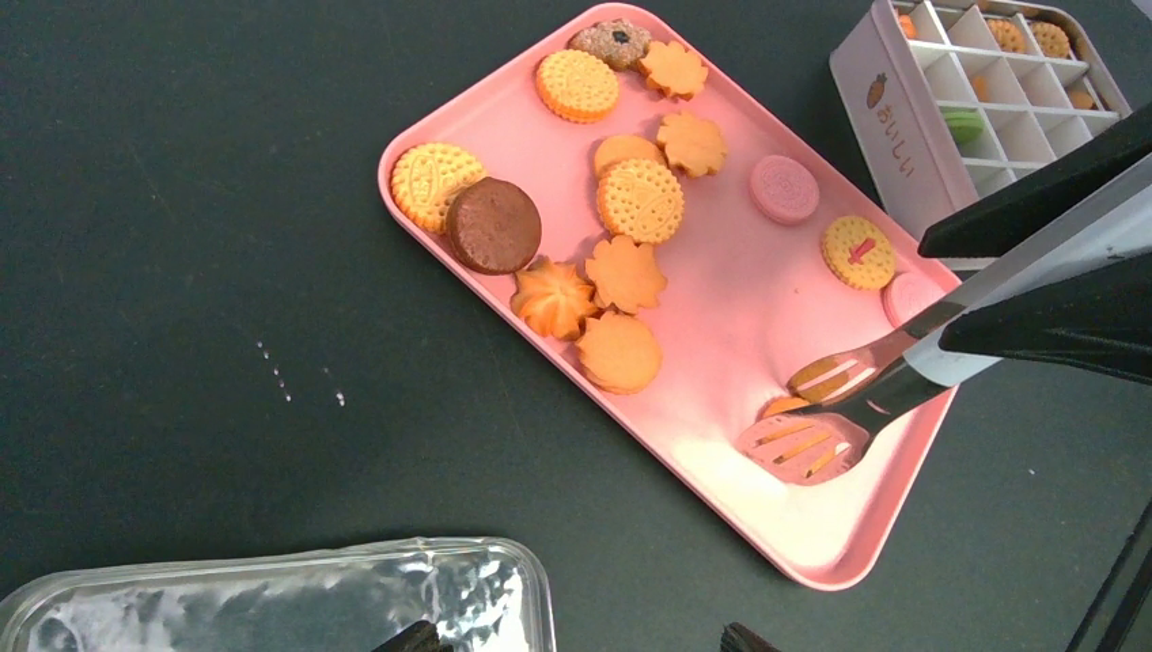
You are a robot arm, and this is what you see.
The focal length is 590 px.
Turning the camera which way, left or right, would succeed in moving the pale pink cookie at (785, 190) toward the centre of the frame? right
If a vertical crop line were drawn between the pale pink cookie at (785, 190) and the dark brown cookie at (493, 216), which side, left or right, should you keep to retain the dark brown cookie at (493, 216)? left
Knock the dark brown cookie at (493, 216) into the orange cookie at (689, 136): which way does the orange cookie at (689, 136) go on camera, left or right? right
